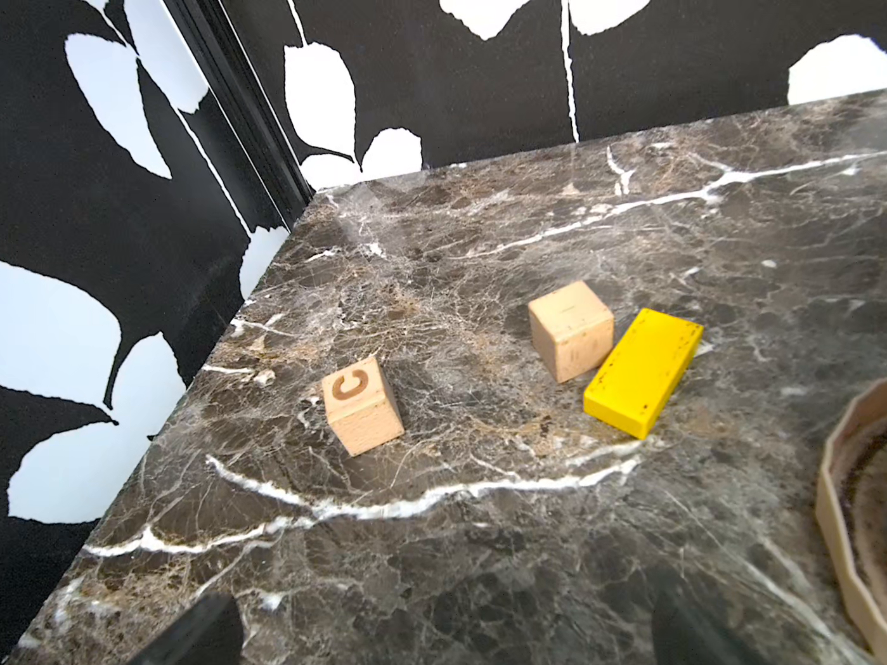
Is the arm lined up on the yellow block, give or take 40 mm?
no

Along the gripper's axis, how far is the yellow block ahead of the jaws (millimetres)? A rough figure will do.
approx. 102 mm

